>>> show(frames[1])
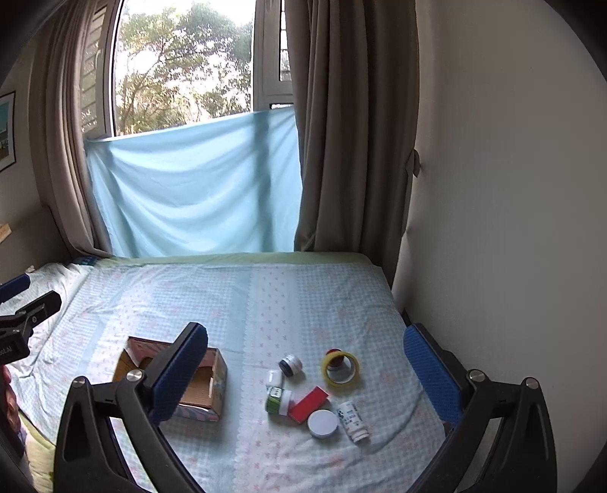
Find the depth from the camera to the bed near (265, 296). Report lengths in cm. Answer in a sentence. The bed near (265, 296) appears at a camera distance of 83.3 cm.
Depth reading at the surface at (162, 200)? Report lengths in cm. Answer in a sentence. As far as I can tell, the surface at (162, 200) is 107.4 cm from the camera.
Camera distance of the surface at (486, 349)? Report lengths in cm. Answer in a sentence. Looking through the camera, the surface at (486, 349) is about 46.8 cm away.
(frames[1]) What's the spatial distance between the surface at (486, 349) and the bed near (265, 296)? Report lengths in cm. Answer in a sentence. The segment joining the surface at (486, 349) and the bed near (265, 296) has a length of 76.0 cm.
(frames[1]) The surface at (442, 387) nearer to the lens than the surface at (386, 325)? yep
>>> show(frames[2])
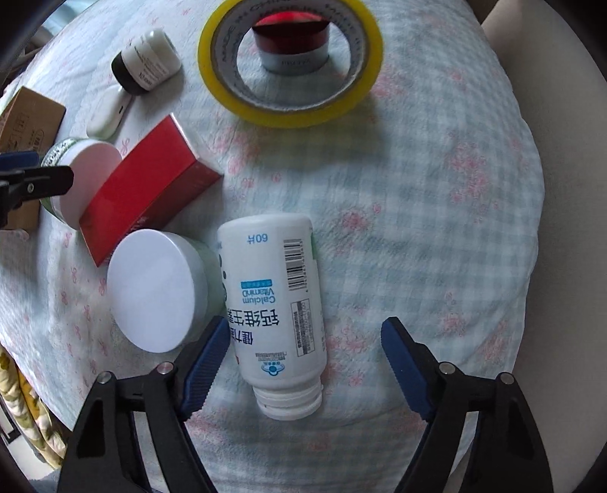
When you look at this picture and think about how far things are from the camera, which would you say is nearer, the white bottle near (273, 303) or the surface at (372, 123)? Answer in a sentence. The nearer to the camera, of the white bottle near (273, 303) and the surface at (372, 123), is the white bottle near (273, 303).
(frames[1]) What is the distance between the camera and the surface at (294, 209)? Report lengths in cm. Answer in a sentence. As far as I can tell, the surface at (294, 209) is 117.5 cm from the camera.
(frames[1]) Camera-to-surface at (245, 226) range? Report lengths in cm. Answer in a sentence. The picture puts the surface at (245, 226) at a depth of 121.3 cm.
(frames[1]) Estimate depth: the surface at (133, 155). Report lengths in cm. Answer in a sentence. From where the picture was taken, the surface at (133, 155) is about 90.7 cm away.
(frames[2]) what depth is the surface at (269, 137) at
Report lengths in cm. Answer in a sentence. The surface at (269, 137) appears at a camera distance of 14.1 cm.
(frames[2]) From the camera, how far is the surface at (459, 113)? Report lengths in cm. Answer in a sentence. The surface at (459, 113) appears at a camera distance of 13.2 cm.
